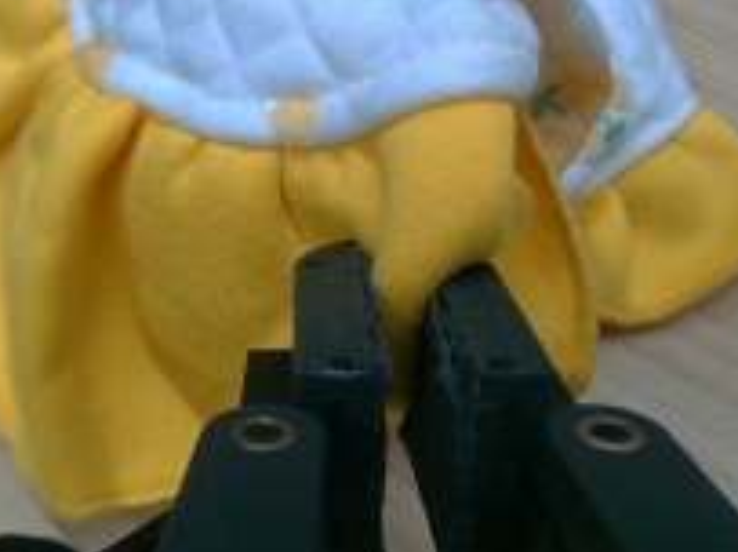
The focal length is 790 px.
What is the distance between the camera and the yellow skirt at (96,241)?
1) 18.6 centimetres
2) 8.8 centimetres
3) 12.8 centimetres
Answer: 3
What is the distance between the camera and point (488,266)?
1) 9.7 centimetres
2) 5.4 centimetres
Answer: 1
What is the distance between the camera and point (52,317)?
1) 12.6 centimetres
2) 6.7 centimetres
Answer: 1
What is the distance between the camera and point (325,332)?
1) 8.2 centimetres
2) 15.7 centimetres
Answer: 1
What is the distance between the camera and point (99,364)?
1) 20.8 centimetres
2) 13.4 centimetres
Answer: 2
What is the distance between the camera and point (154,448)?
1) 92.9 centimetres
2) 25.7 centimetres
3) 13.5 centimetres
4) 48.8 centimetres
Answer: 3
